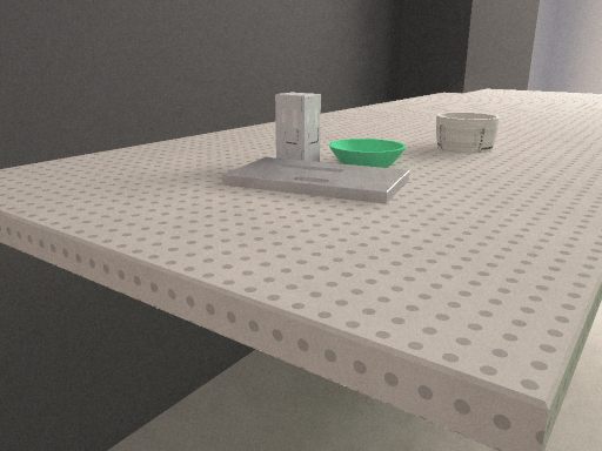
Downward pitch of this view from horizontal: 19 deg
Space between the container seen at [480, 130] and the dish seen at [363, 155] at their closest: 0.091m
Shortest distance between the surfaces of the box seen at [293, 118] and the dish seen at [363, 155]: 0.010m
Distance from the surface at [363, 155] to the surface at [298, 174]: 0.088m
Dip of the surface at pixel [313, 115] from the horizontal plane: 90 deg
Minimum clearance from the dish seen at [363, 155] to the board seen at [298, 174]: 0.017m
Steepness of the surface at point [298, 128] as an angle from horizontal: 90 deg
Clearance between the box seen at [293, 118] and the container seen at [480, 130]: 0.176m
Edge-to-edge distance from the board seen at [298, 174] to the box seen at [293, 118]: 0.009m
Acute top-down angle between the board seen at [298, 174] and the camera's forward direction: 67 deg
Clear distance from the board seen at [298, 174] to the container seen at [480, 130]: 0.168m
